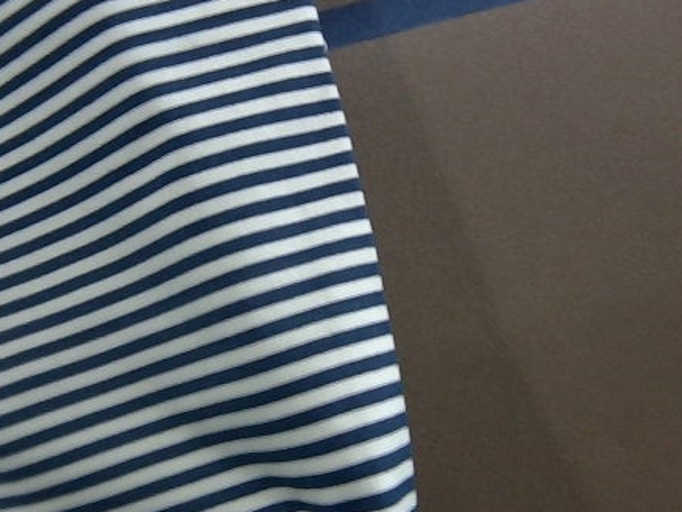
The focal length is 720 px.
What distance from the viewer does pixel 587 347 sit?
17.2cm

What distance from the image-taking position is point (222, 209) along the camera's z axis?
0.156 meters

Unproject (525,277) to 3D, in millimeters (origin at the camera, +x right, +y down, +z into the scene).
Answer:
(44, 5, 173)

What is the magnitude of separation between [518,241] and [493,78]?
0.129 ft

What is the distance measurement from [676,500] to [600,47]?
10.7 cm

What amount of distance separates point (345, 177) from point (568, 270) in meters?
0.058

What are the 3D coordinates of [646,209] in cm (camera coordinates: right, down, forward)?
(7.2, -1.1, 17.1)

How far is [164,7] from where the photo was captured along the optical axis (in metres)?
0.164

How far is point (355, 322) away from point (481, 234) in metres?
0.041

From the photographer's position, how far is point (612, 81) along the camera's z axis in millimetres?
171

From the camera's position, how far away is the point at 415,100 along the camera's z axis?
0.174 meters

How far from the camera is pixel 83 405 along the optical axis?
0.525 ft

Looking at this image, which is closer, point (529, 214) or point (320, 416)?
point (320, 416)

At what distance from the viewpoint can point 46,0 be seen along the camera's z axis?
0.165m

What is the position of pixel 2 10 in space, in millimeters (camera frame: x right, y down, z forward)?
(-80, -58, 167)

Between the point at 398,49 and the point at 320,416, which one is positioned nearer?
the point at 320,416

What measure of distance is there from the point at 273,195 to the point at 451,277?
4.8 cm

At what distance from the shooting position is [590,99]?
0.562ft

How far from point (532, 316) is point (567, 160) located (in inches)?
1.49

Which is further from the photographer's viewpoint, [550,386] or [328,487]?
[550,386]

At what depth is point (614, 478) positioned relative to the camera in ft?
0.566
